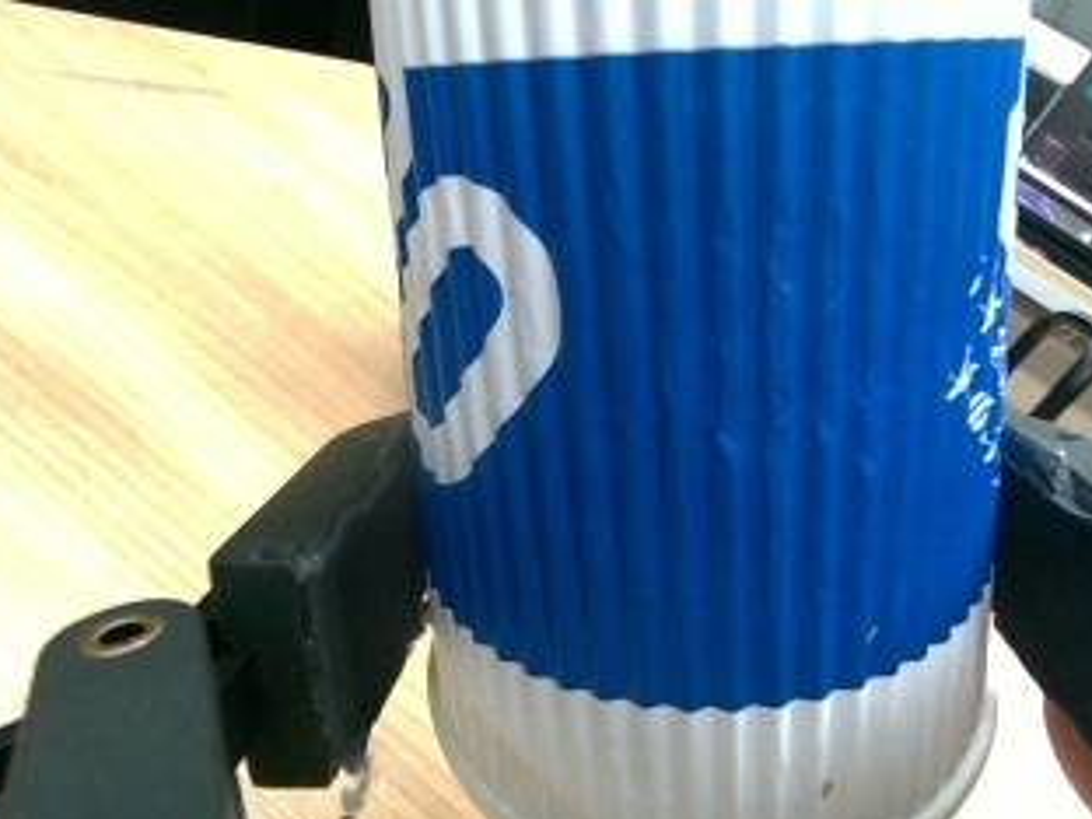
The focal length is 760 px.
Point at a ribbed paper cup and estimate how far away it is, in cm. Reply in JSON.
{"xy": [698, 180], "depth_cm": 5.5}
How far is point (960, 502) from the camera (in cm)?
7.0
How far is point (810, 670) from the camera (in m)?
0.067
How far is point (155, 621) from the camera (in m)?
0.063
